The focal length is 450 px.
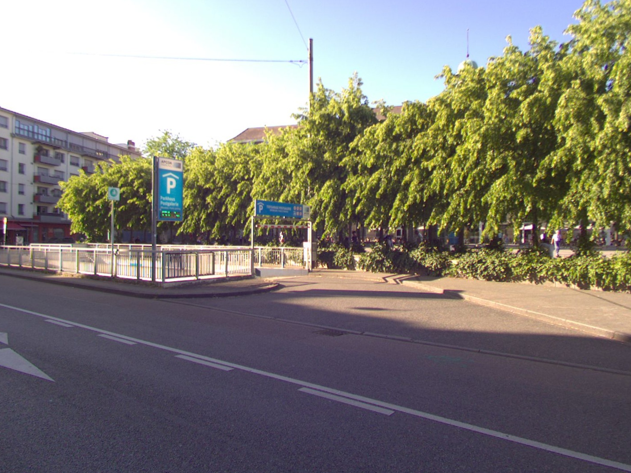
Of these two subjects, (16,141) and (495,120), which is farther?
(16,141)

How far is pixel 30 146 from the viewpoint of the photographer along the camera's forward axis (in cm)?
5957

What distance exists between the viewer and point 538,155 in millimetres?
13640

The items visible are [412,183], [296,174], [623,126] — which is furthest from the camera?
[296,174]

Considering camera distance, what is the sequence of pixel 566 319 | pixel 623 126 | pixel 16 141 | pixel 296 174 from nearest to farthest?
pixel 566 319
pixel 623 126
pixel 296 174
pixel 16 141

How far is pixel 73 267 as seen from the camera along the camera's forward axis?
16.2 meters

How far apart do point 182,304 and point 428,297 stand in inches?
248

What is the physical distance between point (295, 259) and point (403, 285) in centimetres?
890

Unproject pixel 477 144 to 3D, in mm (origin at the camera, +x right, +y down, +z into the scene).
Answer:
(4660, -2601, 13494)

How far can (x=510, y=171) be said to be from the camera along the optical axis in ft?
47.1

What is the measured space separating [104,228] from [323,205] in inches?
859

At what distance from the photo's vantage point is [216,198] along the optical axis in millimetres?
27512

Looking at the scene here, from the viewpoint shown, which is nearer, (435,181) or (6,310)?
(6,310)

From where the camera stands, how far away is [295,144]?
74.0ft

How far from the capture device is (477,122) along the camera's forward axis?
14.1m

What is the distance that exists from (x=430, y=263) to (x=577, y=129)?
6.65 meters

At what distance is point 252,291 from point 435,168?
26.4 ft

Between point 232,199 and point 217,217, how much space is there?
8.11ft

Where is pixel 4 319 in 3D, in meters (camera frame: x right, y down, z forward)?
(-5.85, 1.52, 7.84)

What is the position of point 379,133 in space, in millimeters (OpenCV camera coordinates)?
(2452, -3890, 17530)

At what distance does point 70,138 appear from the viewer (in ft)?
221

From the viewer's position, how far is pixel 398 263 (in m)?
17.8
